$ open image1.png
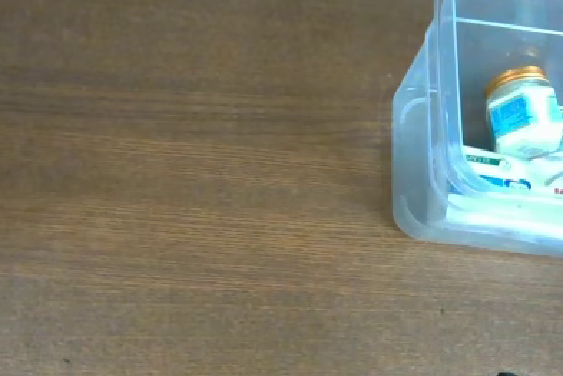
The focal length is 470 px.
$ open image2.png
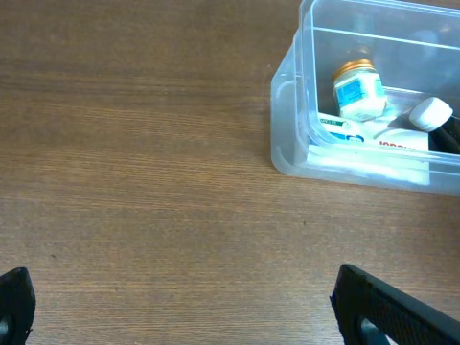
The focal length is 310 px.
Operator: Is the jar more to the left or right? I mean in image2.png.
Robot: Right.
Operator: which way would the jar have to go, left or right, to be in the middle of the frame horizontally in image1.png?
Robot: Left.
